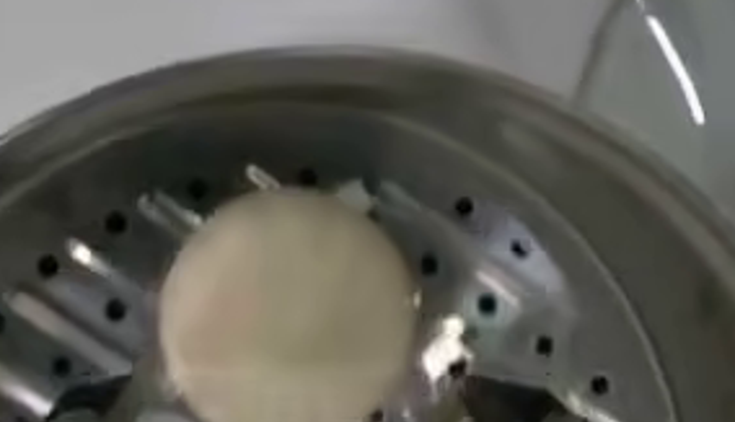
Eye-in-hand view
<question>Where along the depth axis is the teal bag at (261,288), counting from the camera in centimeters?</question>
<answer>Teal bag not found</answer>
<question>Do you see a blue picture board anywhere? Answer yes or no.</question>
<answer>No</answer>
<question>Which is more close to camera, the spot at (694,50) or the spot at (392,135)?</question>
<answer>spot at (392,135)</answer>
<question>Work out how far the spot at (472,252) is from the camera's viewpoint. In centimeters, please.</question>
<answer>29.5</answer>
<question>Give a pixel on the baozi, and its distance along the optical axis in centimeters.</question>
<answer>(288,314), 24.3cm</answer>
